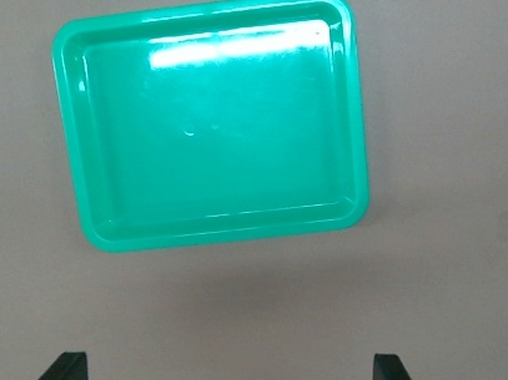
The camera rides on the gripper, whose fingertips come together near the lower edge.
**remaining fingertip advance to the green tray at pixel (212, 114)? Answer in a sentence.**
The remaining forward travel before the fingers are even with the green tray at pixel (212, 114) is 16.1 inches.

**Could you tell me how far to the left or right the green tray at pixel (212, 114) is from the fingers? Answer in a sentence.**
To line the gripper up with the green tray at pixel (212, 114), it needs to move 1.9 inches to the left.

